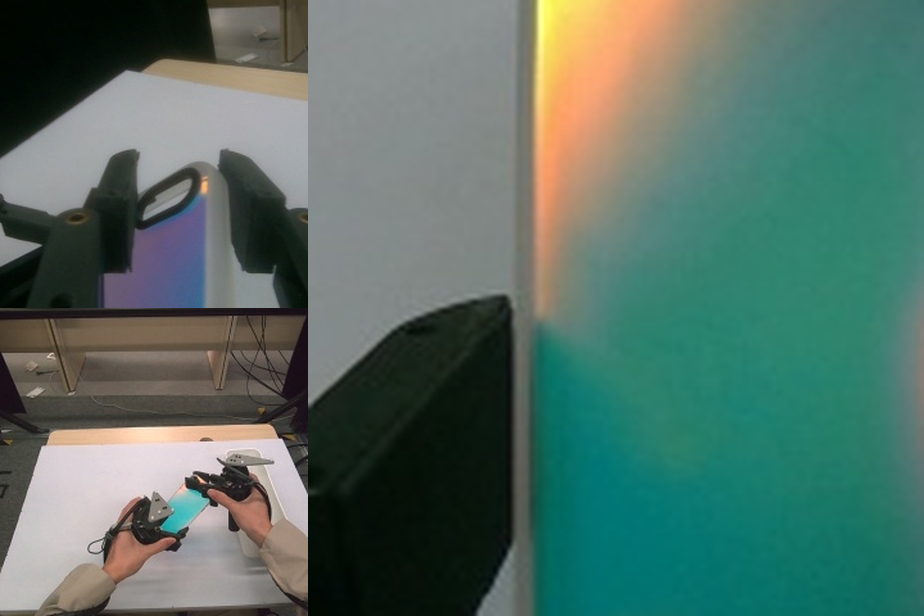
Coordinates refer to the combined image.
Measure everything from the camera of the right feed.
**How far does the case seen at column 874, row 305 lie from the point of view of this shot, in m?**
about 0.091 m

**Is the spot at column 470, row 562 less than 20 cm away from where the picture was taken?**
yep

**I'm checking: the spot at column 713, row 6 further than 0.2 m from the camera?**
nope

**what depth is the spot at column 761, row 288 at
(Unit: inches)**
about 3.7 in

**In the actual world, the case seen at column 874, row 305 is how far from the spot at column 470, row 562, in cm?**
about 4.5 cm

